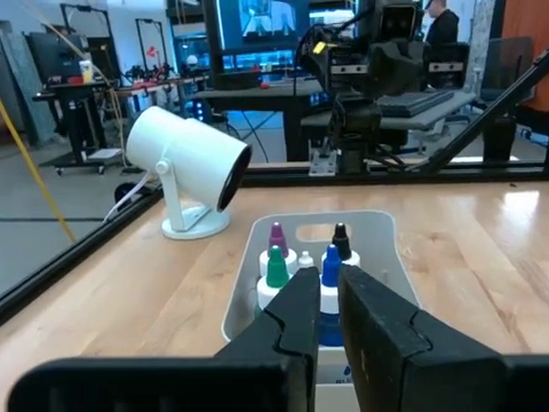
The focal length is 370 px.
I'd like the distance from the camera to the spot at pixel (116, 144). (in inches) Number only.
164.7
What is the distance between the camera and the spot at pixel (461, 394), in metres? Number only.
0.042
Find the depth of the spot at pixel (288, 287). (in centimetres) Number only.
8.8
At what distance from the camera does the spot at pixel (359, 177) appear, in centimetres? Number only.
70.9
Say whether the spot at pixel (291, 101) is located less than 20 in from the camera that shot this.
no
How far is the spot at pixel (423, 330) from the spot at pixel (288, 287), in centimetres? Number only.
3.3
